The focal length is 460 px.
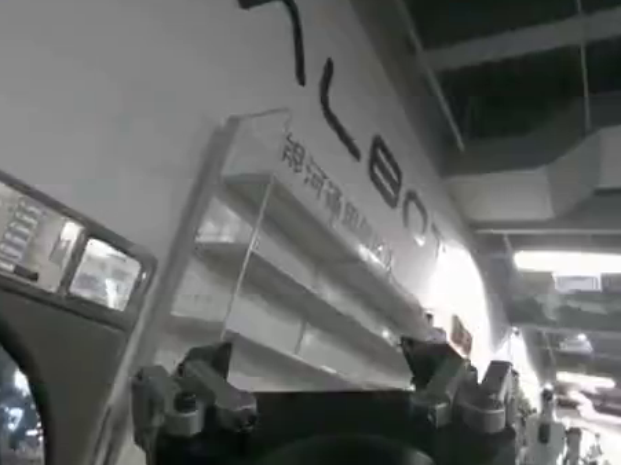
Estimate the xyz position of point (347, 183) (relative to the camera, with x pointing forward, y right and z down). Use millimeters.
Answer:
(3273, 261, -346)

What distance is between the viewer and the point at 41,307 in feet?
1.968

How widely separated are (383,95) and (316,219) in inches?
71.15

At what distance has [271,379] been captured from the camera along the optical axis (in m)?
2.467

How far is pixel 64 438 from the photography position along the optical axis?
64.1 centimetres

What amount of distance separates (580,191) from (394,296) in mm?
3083

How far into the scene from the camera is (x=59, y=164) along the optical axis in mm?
1528

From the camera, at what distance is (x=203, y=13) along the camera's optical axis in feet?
6.801

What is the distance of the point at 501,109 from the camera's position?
203.77 inches

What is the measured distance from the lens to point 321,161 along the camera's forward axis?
2.963m

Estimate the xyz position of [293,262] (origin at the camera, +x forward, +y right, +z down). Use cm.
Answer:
(268.1, -10.0, 17.5)

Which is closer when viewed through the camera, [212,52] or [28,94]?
[28,94]

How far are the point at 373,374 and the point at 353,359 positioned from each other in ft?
1.397

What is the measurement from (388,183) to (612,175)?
115.53 inches

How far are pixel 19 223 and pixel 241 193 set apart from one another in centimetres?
143.6

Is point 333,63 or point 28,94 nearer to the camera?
point 28,94

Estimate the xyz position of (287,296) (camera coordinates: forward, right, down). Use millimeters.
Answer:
(2436, -128, 343)

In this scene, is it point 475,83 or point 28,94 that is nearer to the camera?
point 28,94

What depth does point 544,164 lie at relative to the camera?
4.590 m

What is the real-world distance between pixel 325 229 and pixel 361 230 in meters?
1.047

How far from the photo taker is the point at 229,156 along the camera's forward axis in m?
2.033

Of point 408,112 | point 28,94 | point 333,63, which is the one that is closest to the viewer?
point 28,94

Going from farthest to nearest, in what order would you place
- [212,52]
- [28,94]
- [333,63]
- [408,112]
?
[408,112], [333,63], [212,52], [28,94]
